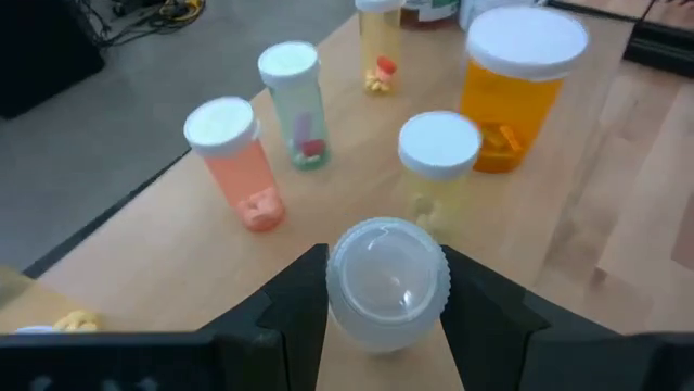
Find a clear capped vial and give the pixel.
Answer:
(386, 285)

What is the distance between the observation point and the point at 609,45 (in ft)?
0.799

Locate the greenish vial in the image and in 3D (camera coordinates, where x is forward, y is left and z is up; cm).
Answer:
(297, 105), at (16.5, 2.5, 4.3)

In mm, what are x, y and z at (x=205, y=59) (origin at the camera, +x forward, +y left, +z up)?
(2105, 870, 835)

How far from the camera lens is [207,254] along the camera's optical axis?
0.168 metres

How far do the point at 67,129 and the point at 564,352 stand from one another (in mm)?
2333

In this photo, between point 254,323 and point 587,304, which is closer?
point 254,323

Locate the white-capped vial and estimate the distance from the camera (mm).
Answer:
(438, 161), 115 mm

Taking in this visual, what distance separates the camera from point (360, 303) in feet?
0.278

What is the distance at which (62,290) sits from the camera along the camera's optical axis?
0.530 feet

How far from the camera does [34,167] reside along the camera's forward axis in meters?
1.654

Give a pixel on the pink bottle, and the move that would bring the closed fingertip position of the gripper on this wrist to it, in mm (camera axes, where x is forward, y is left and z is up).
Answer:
(238, 163), offset (31, 55, 33)

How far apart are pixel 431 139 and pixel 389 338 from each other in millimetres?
68

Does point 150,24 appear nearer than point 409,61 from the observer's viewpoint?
No

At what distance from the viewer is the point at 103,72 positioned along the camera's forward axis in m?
2.106

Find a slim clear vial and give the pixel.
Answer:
(378, 49)

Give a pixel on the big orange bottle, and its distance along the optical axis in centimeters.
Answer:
[516, 88], 14.8 centimeters

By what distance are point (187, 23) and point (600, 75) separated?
276.5 centimetres

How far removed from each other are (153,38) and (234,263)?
270.8cm

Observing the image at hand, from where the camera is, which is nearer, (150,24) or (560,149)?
(560,149)

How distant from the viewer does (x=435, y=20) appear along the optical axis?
0.907 ft

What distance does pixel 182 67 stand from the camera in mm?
2067

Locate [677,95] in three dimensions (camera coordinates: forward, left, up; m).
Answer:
(0.414, -0.390, 0.122)
